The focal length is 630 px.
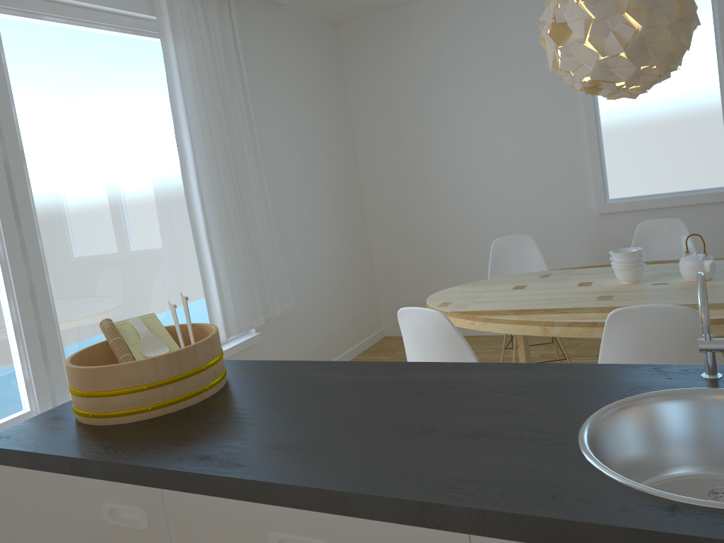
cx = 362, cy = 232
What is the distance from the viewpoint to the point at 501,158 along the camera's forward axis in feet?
15.7

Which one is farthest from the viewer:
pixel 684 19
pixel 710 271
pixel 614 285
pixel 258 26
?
pixel 258 26

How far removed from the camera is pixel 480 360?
446 centimetres

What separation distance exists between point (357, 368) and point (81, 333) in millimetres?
1949

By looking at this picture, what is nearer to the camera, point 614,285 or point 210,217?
point 614,285

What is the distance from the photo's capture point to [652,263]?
3352 millimetres

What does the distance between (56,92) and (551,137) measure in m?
3.27

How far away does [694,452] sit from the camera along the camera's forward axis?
1.12 meters

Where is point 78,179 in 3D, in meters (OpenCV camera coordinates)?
(-1.38, -0.26, 3.05)

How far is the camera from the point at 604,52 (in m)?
2.53

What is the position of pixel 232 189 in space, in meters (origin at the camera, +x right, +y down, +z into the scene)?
(-0.77, -0.25, 3.73)

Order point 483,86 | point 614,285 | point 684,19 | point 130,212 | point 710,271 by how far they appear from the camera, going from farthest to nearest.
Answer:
point 483,86 → point 130,212 → point 614,285 → point 710,271 → point 684,19

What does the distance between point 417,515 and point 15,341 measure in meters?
2.38

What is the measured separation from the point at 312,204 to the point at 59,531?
347 centimetres

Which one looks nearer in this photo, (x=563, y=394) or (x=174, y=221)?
(x=563, y=394)

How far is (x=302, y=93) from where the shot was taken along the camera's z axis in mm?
4710

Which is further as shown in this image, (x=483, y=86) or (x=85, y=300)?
(x=483, y=86)

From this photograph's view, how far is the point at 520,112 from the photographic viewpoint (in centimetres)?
467

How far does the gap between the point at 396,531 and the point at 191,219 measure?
2.84 m

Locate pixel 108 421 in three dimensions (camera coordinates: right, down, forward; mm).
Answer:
(-580, 433, 1433)

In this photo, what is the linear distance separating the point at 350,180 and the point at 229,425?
400cm

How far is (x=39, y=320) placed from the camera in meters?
2.79

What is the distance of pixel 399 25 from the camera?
16.4 feet
